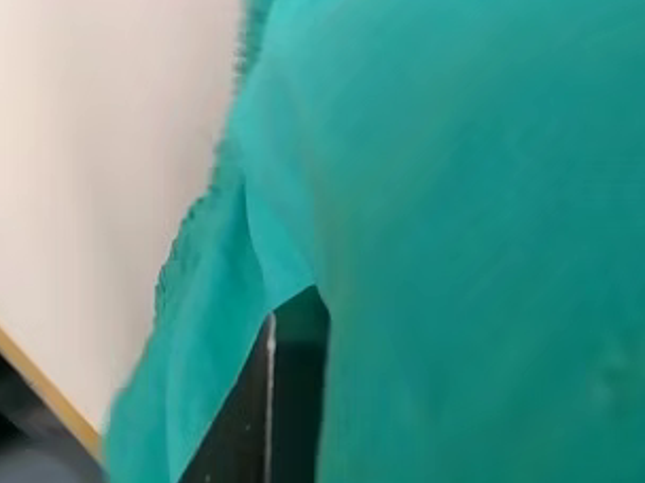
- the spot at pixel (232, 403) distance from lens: 8 centimeters
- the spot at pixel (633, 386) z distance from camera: 9 centimeters
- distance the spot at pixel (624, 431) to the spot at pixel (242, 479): 4 centimeters
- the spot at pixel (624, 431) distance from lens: 9 centimeters
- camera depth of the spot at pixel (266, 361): 8 centimeters
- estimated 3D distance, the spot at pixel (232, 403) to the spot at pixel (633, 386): 4 centimeters
